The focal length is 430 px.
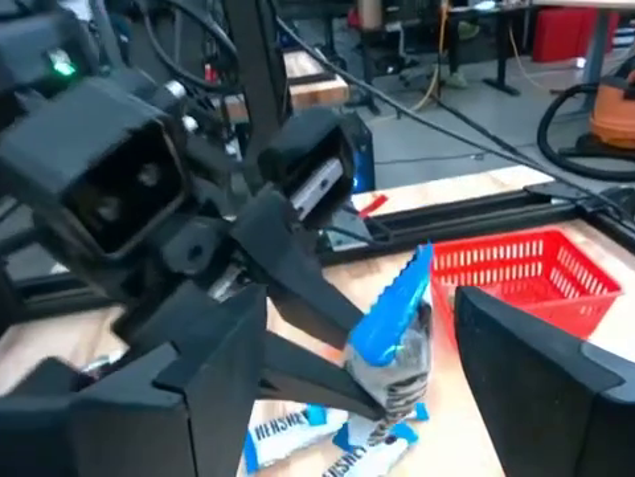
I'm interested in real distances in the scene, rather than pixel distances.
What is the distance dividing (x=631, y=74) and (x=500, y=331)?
3109 mm

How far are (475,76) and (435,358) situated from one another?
4.324 meters

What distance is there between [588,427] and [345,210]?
1.743 ft

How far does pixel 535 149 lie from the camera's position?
8.819ft

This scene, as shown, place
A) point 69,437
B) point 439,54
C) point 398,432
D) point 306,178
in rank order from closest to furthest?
point 69,437
point 306,178
point 398,432
point 439,54

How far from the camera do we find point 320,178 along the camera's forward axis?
8.10 inches

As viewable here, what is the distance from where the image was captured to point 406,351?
0.131 m

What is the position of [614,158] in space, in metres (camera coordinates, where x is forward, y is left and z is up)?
(2.495, -1.776, 0.479)

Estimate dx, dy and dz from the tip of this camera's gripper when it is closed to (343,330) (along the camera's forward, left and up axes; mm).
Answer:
(38, 5, -13)

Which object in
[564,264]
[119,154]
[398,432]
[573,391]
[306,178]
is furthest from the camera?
[564,264]

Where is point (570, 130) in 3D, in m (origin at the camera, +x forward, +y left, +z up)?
(2.911, -1.759, 0.749)

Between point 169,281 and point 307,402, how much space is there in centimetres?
6.9

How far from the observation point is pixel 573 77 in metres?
3.723

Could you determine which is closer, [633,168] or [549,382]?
[549,382]

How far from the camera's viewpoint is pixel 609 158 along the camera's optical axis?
2508 mm

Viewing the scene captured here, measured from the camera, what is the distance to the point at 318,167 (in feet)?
0.673

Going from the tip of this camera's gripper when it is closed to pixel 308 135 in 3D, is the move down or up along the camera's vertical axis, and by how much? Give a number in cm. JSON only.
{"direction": "up", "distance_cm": 6.3}

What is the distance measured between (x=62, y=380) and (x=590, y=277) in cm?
41.0

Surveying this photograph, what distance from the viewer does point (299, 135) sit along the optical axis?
0.190m

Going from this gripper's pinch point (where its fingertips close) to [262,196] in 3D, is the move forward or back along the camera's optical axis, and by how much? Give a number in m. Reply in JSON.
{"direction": "forward", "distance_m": 0.058}

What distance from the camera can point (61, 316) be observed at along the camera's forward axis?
0.522 m

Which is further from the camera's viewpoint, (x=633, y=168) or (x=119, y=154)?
(x=633, y=168)

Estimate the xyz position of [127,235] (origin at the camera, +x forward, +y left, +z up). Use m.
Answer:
(0.155, 0.068, 0.001)

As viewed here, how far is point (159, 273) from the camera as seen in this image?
16.5 centimetres

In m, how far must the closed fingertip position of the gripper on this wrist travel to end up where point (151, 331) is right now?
0.076

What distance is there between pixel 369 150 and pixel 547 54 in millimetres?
2949

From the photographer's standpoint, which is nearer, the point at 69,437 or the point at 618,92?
the point at 69,437
